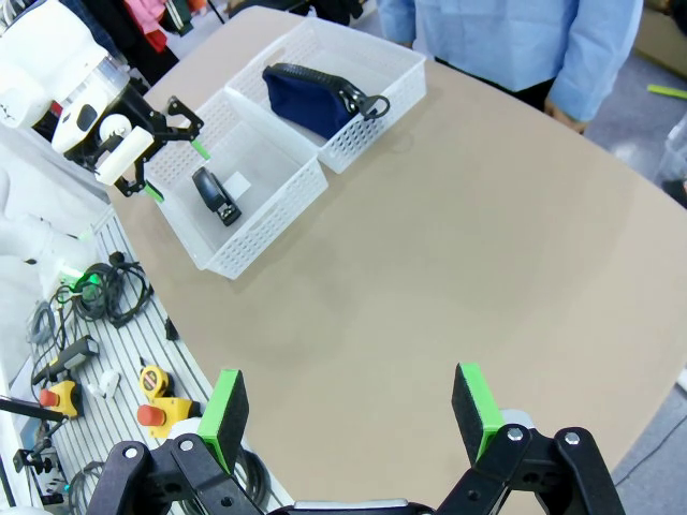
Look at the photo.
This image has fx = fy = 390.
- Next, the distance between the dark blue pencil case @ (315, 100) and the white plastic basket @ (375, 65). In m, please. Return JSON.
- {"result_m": 0.140}
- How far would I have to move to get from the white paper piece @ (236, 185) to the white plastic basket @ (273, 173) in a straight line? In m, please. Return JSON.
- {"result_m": 0.067}
